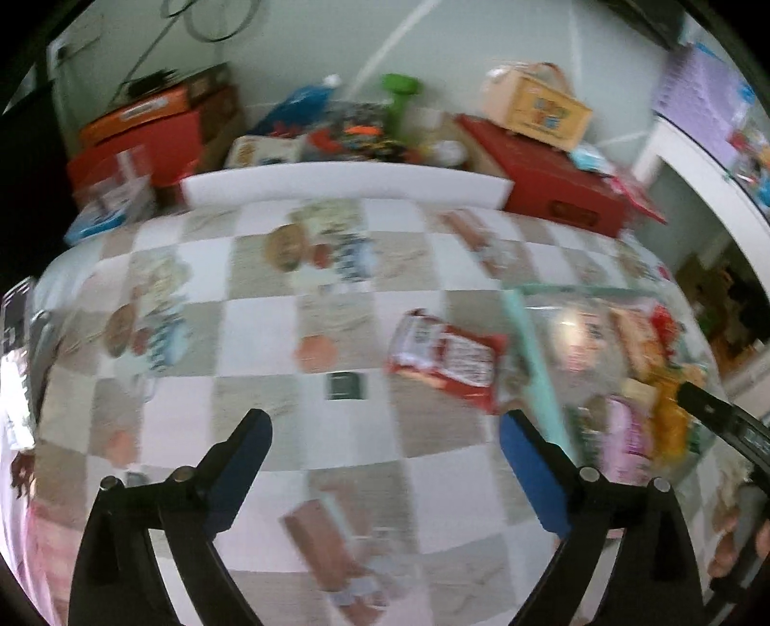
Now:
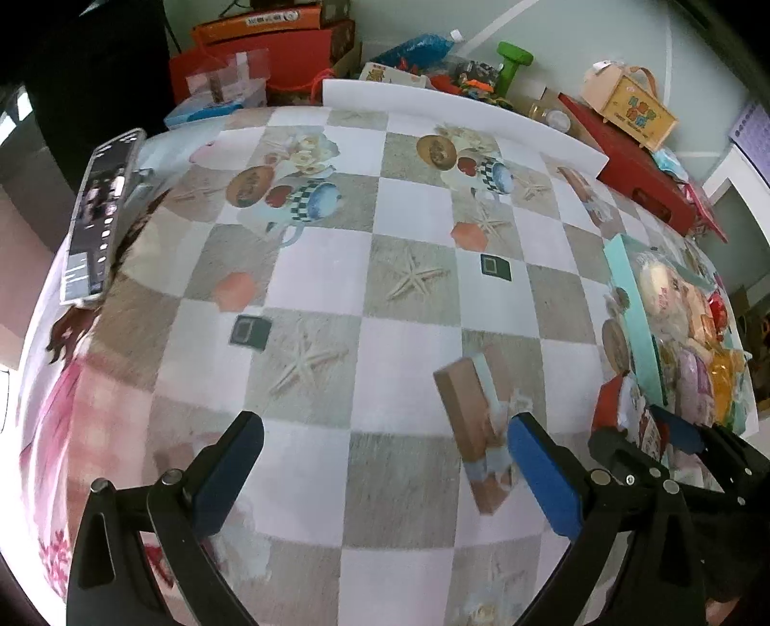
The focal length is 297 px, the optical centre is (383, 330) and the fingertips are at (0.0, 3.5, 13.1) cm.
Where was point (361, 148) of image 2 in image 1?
[210, 265]
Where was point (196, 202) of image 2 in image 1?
[82, 353]
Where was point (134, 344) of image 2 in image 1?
[65, 496]
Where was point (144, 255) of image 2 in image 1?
[52, 417]
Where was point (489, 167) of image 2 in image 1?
[348, 249]
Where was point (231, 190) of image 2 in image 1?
[107, 337]
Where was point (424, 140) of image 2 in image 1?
[273, 236]
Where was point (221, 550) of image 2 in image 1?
out of view
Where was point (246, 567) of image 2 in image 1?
out of view
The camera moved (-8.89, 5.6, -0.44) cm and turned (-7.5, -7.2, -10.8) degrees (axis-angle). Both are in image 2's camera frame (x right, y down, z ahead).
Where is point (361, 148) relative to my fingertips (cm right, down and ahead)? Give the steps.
Match in image 1: (210, 265)
Lens distortion: too large to triangulate
Estimated depth: about 23.7 cm
Right of the camera: about -2.0 cm
Down from the camera: about -17.0 cm
From the fingertips = (right, down, depth) - fingertips = (-2.0, -17.0, 23.7) - (0.0, 3.5, 13.1) = (-2.0, -20.5, 10.6) cm
Is that point where the fingertips would close? no
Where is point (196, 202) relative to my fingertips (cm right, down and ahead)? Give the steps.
Match in image 1: (82, 353)
Lens distortion: too large to triangulate
Estimated depth: about 19.4 cm
Right of the camera: about -15.6 cm
Down from the camera: about -10.8 cm
From the fingertips = (right, down, depth) - fingertips = (-15.6, -10.8, 19.4) - (0.0, 3.5, 13.1) = (-15.6, -14.3, 6.3) cm
Is that point where the fingertips would close? no
